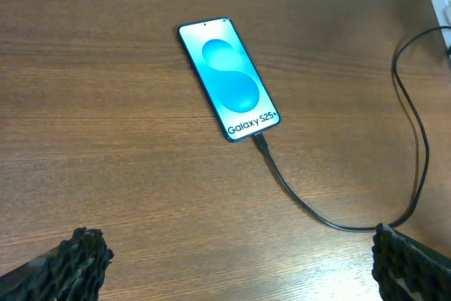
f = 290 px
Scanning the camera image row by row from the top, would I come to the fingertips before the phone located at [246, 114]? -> no
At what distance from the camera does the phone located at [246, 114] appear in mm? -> 334
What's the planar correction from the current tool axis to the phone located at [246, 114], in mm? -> right: 5 and down: 43
